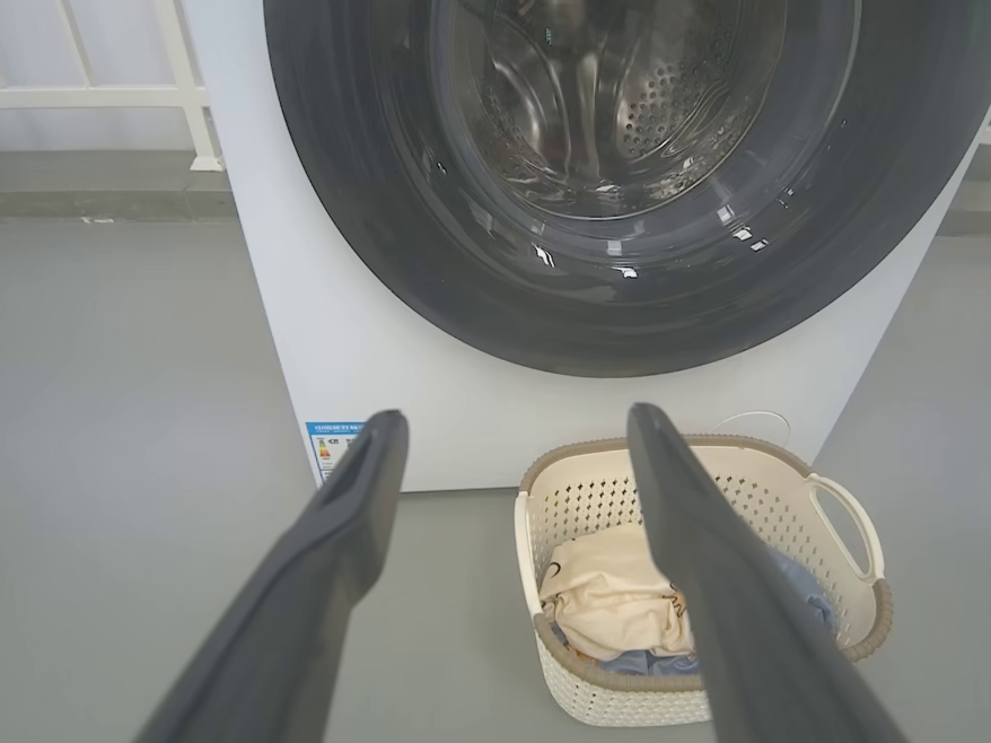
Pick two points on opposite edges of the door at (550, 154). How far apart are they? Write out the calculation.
True size ≈ 45.1 cm
Opposite edges: (296, 154), (964, 154)
Apparent size = 964 - 296 = 668 px
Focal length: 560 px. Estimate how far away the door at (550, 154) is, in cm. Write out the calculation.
Distance from the camera = focal length × true size / apparent size = 560 × 45.1 / 668 = 37.8 cm
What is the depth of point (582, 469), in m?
0.533
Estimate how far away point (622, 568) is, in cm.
47.0
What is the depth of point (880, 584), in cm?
41.9
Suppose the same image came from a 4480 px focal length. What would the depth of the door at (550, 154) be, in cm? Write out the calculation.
Distance from the camera = focal length × true size / apparent size = 4480 × 45.1 / 668 = 302.5 cm
